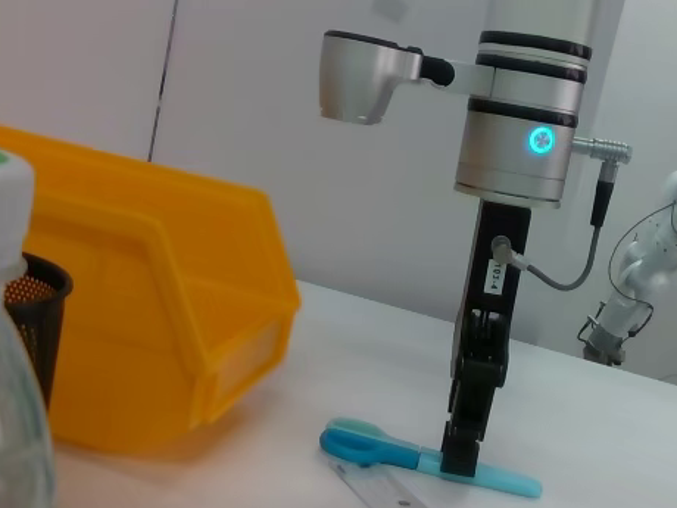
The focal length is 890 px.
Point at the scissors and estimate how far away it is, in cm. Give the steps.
Location: (370, 445)
Edges: (322, 432), (539, 497)
Apparent size = sqrt((539 - 322)^2 + (497 - 432)^2) = 227 px
Physical size: about 12.3 cm
Distance from the camera = focal length * physical size / apparent size = 890 * 12.3 / 227 = 48.2 cm
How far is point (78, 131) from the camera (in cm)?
79.6
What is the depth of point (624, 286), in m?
1.961
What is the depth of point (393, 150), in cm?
80.7
